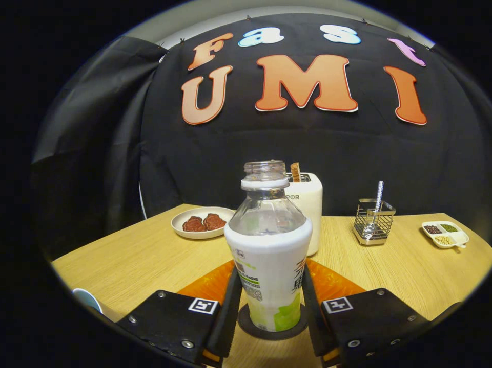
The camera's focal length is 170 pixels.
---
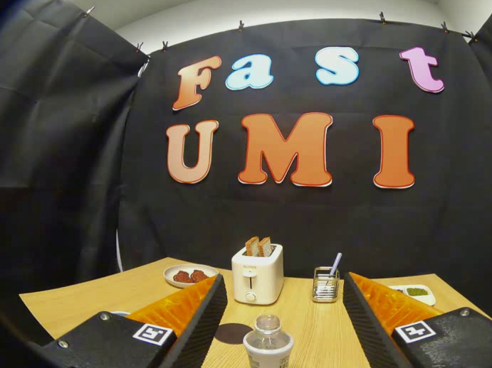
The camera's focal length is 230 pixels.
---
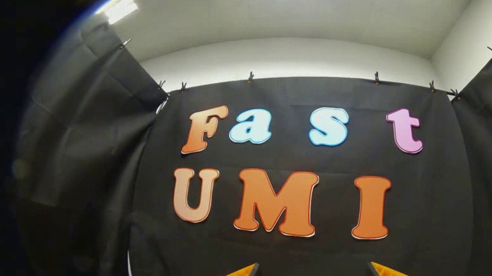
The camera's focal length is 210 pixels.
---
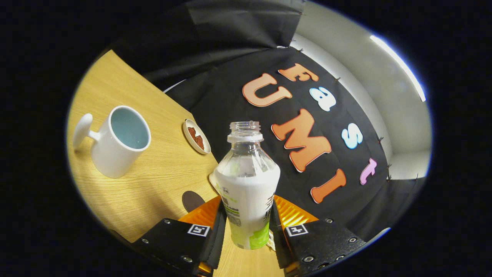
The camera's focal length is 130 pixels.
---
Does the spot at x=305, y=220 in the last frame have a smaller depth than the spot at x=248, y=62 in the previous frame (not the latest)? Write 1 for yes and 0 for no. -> 1
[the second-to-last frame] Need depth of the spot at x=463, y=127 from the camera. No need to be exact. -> 66cm
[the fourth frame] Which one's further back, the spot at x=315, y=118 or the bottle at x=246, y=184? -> the spot at x=315, y=118
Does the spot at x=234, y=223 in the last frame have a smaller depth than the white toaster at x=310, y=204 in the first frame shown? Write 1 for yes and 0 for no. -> 1
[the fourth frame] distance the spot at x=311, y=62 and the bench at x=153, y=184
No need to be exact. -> 153cm
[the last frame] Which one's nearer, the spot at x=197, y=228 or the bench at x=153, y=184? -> the spot at x=197, y=228
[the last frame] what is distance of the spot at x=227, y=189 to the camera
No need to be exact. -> 9cm
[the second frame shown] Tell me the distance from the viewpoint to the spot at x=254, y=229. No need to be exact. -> 86cm
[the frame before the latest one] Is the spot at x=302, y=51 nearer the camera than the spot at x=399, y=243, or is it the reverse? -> the spot at x=399, y=243
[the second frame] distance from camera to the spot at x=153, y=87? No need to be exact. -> 119cm
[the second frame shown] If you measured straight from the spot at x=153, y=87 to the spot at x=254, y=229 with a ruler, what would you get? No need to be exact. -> 108cm
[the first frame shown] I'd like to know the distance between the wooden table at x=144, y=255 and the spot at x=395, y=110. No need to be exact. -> 84cm
